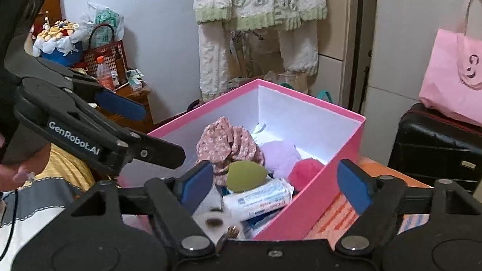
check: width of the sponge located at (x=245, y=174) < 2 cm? Nope.
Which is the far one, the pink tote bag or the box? The pink tote bag.
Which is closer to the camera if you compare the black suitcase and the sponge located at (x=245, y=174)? The sponge.
